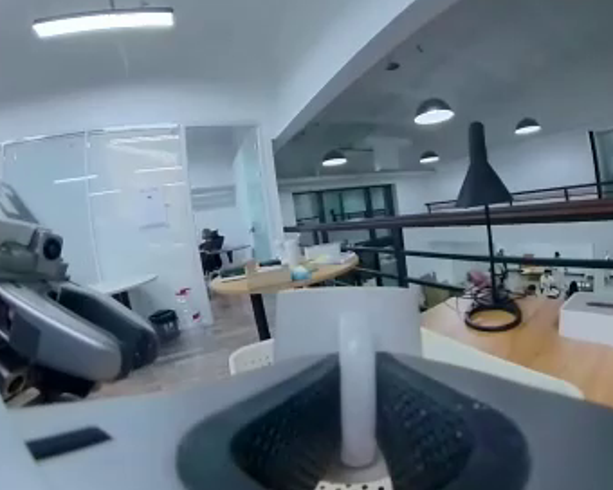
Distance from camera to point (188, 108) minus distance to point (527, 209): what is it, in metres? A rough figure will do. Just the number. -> 2.0
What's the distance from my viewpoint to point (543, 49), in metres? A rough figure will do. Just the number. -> 2.4
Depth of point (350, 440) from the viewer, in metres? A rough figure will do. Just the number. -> 0.1
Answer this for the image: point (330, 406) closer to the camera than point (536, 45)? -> Yes.
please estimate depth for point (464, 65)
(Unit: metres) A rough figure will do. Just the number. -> 3.2
